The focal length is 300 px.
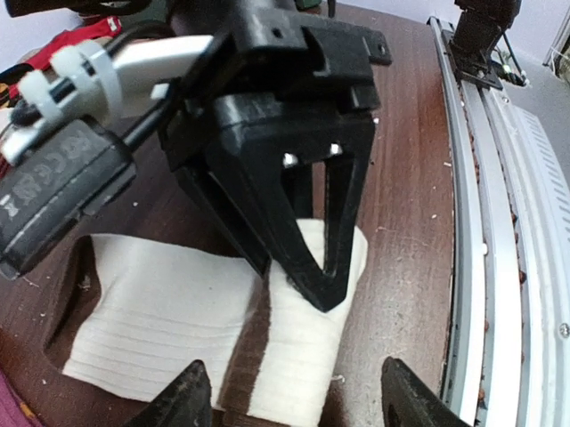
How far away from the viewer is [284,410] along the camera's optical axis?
9.0cm

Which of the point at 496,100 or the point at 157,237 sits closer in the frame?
the point at 157,237

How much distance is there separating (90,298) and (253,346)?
94 mm

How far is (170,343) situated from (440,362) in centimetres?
13.1

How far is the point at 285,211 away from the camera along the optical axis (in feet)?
0.311

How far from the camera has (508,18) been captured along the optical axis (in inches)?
9.69

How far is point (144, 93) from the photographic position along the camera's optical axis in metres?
0.085

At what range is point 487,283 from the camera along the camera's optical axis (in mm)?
152

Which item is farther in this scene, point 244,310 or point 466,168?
point 466,168

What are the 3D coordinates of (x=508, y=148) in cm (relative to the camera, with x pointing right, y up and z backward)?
(20.2, 6.9, -22.5)

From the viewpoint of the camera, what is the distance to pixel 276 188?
0.298 ft

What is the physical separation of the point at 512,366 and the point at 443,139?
0.182 metres

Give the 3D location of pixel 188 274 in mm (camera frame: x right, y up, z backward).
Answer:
(-52, -26, -141)

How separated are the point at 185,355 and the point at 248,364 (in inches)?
1.36

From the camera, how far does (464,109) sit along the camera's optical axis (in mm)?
262

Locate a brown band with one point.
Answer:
(239,374)

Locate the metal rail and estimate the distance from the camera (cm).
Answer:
[499,267], 15.7 cm

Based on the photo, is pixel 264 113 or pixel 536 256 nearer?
pixel 264 113

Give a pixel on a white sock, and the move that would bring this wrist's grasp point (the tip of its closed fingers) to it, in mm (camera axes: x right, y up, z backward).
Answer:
(151, 311), offset (-69, 9, -36)

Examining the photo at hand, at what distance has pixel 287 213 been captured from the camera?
9.5cm
